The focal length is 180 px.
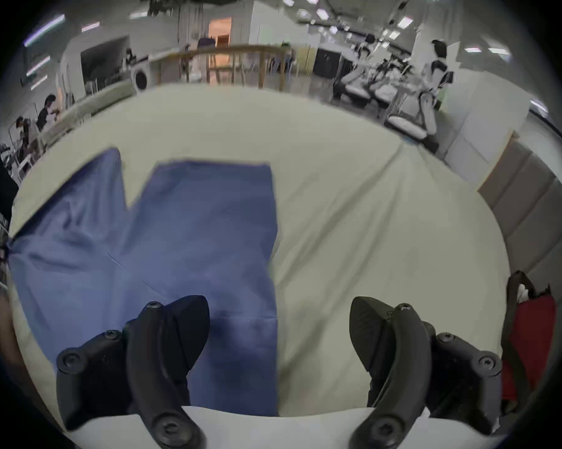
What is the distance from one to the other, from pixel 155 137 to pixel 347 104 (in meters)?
3.428

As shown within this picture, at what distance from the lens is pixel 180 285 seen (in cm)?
12.9

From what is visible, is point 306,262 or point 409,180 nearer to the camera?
point 306,262

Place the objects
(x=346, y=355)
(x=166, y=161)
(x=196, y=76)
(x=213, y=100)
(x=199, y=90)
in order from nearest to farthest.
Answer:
(x=346, y=355)
(x=166, y=161)
(x=213, y=100)
(x=199, y=90)
(x=196, y=76)

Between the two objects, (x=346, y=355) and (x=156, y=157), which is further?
(x=156, y=157)

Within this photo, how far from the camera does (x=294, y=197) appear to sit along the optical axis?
21.2cm

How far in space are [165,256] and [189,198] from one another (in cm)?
7.7

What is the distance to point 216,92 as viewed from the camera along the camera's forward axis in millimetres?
556

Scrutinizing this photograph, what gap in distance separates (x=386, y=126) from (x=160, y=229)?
2291mm

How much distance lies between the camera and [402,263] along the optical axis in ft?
0.568

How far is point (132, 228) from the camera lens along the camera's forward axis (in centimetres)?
15.1

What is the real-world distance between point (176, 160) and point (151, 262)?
17.4 cm

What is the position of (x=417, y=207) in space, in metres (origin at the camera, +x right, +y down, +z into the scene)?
(0.237, -0.028, 0.245)

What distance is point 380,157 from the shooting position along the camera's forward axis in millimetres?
340

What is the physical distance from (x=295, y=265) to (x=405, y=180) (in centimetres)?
30.6

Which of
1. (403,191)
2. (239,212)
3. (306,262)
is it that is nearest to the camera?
(306,262)

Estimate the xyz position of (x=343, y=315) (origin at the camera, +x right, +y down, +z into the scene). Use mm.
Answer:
(54, 79, 133)

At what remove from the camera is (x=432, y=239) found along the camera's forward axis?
0.673 ft

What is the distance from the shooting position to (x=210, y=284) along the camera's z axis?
13.4cm

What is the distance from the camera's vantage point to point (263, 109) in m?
0.431

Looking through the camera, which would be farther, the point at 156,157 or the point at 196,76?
the point at 196,76

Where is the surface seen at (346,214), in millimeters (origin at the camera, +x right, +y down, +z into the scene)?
(81, -12, 207)

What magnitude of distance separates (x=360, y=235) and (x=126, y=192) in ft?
1.026
